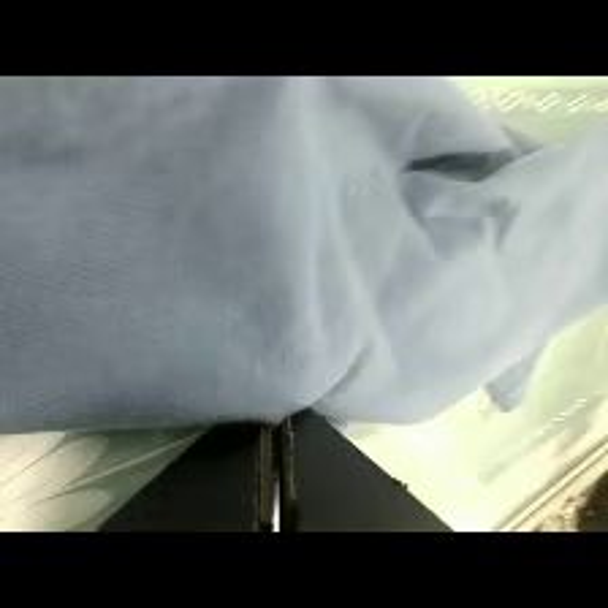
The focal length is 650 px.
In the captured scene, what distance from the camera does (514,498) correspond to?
0.494 meters

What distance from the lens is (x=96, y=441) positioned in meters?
0.211

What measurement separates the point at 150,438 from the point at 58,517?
38mm

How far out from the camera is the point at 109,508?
22.5 cm

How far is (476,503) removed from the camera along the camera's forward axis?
1.464ft

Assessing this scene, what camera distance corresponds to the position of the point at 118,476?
222mm

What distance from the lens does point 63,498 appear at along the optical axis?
210 millimetres

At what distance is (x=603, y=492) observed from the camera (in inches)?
25.91

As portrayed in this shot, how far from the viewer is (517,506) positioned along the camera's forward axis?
0.503 m

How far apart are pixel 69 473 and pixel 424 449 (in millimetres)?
221

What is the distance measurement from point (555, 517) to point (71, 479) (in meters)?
0.498

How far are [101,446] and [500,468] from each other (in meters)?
0.329

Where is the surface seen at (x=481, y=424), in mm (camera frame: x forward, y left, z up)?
(411, -125, -70)

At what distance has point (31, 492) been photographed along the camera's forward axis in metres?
0.201

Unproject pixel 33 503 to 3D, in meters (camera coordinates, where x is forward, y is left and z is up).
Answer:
(0.203, 0.078, -0.059)

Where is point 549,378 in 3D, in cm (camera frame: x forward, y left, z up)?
(46.4, -18.9, -4.6)
